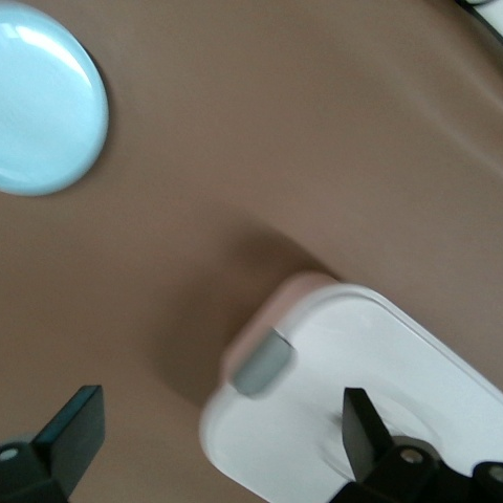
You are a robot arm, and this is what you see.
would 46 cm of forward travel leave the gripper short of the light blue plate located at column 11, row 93 no
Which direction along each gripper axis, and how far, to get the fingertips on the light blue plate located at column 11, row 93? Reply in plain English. The fingertips will meet the light blue plate located at column 11, row 93 after a gripper-frame move of 24.5 cm left, 21.2 cm up and 28.7 cm forward.
